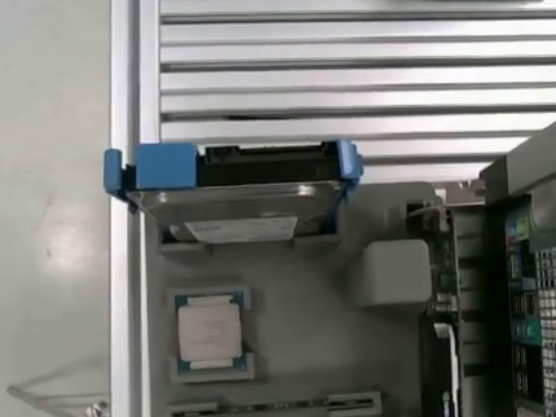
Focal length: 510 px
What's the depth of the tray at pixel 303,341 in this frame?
~14.2 in

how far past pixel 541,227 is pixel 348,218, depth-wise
~2.4 in

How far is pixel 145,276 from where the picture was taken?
~14.6 in

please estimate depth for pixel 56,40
~54.1 in

